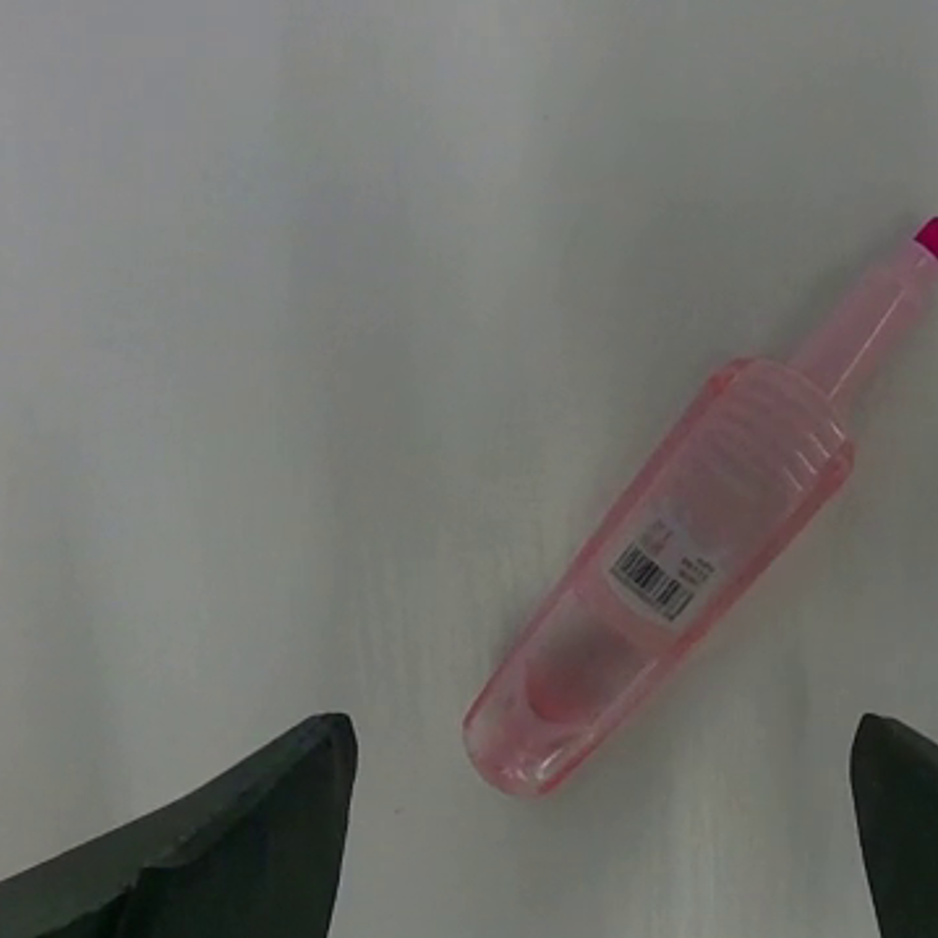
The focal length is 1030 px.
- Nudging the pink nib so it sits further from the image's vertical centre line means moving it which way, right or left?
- right
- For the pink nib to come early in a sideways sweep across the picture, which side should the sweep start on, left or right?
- right
